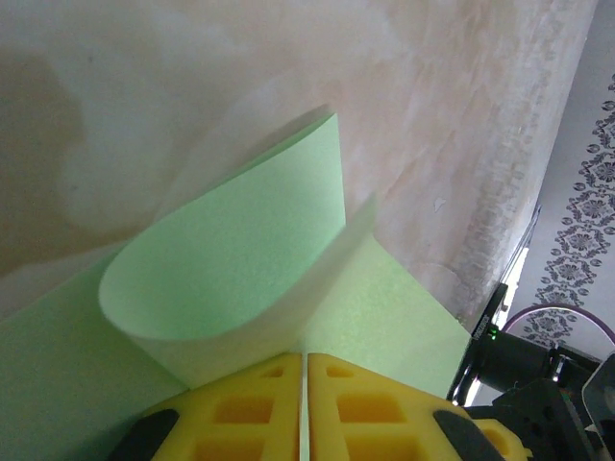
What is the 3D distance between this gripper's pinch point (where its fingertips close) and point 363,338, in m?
0.026

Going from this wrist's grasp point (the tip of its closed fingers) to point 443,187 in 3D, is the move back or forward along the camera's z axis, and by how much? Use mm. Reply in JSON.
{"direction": "forward", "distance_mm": 67}

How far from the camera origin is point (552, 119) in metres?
0.404

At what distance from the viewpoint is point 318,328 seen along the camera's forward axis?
0.098 metres

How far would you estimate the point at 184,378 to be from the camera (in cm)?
6.9

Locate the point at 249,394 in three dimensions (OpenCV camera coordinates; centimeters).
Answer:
(-1.0, 3.0, 7.1)

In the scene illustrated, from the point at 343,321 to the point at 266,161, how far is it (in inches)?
2.15

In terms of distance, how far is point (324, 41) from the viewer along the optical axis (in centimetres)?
7.2

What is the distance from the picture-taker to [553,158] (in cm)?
56.7

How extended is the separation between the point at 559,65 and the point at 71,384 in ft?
1.372

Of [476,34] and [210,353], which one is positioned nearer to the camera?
[210,353]

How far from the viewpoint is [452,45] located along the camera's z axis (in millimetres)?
123

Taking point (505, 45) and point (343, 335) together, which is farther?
point (505, 45)

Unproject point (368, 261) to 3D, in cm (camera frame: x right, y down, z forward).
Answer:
(2.0, 0.8, 11.3)

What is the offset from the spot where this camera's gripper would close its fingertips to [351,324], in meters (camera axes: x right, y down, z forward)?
(0.013, -0.009, 0.014)

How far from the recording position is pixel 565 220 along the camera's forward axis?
0.598 meters

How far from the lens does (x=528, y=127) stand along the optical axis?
294mm

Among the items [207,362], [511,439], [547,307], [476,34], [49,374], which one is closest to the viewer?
[49,374]

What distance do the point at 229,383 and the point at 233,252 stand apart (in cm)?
2.7

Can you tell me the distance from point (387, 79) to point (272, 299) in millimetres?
62

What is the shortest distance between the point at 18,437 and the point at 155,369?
0.064 feet

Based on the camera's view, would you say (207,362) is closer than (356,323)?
Yes

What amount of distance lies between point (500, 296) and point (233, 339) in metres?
0.456

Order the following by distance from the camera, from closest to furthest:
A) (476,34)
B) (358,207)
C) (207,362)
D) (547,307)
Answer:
(207,362), (358,207), (476,34), (547,307)

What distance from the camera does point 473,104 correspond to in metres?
0.161

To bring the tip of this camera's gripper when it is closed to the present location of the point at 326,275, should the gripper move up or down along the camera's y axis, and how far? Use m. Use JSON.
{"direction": "up", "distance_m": 0.024}

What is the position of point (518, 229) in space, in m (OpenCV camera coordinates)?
(0.260, -0.006, 0.449)
